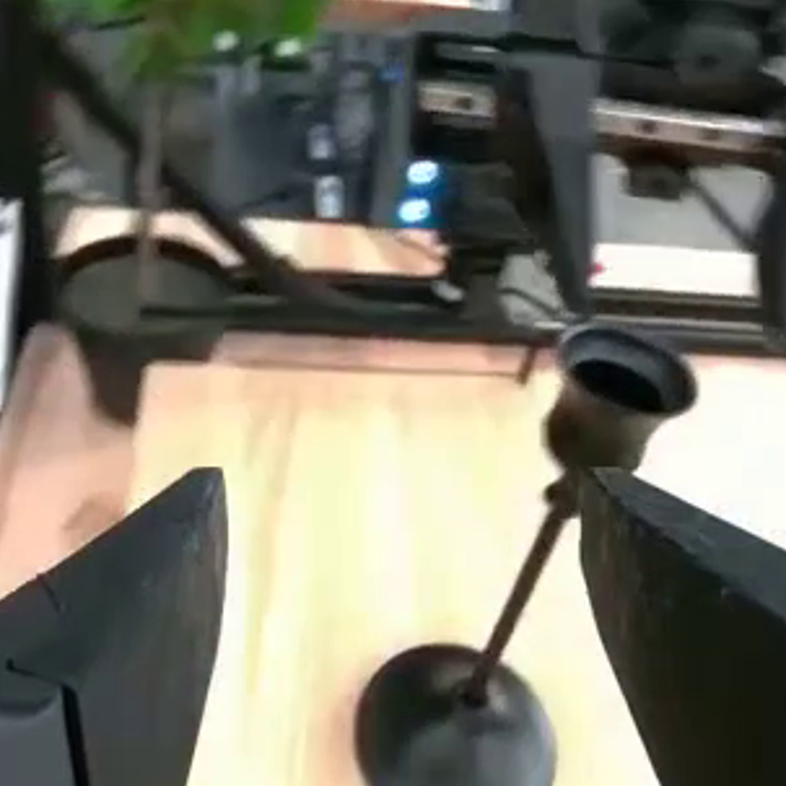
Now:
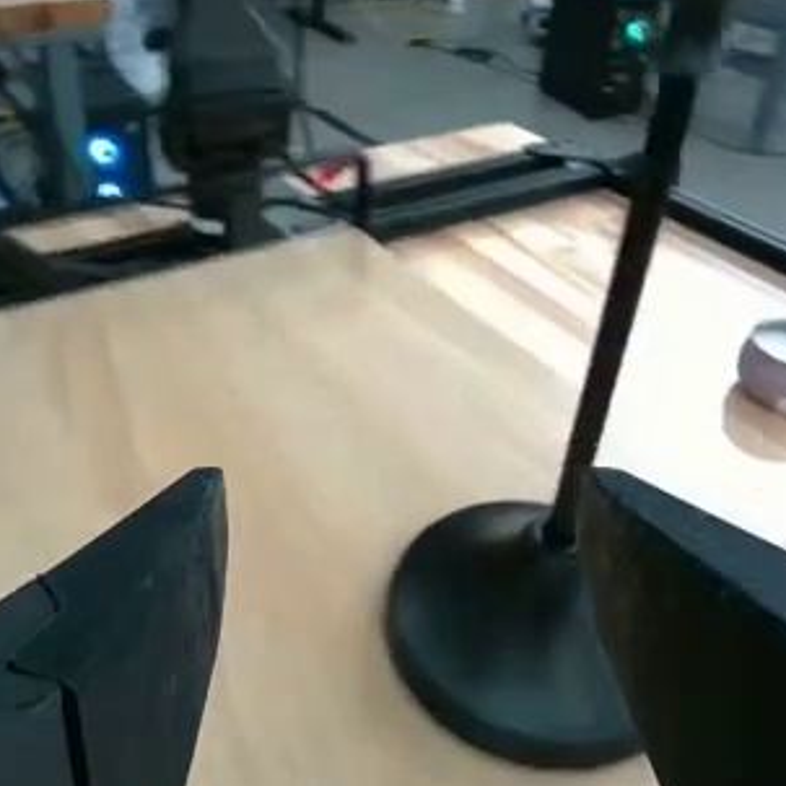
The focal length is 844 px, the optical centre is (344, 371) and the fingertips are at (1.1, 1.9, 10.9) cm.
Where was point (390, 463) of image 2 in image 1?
[432, 570]
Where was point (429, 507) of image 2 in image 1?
[437, 618]
